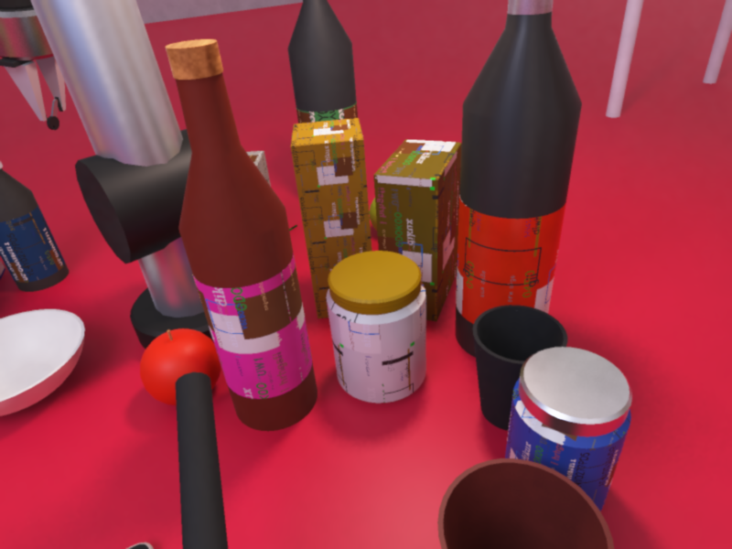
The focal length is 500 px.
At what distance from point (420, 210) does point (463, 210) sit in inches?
2.21

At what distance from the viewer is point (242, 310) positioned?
14.19 inches

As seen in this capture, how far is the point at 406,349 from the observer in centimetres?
41.7

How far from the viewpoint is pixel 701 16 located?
203.9 cm

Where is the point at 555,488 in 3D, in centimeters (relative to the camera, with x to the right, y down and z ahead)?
(11.1, 12.5, 29.5)

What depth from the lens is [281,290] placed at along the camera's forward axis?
36.9 cm

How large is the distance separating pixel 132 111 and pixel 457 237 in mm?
353

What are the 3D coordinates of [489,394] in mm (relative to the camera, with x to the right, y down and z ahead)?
(98, 96, 399)

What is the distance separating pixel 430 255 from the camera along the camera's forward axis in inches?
19.51

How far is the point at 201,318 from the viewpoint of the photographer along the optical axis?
0.515 meters

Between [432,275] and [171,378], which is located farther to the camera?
[432,275]

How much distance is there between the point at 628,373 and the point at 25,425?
21.69 inches

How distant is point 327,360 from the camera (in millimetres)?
500

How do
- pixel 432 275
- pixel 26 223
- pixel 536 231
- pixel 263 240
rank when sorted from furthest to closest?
pixel 26 223, pixel 432 275, pixel 536 231, pixel 263 240

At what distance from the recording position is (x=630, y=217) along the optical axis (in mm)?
699

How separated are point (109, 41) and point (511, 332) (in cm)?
40.2

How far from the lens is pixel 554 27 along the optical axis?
6.793 ft

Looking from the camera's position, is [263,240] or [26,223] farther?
[26,223]

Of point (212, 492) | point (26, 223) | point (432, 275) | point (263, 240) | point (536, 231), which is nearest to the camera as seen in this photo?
point (212, 492)

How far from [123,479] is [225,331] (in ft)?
0.503

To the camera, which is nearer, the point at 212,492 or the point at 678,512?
the point at 212,492

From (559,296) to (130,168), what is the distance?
452 millimetres

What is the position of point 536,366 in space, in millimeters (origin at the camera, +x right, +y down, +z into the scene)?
(110, 59, 325)
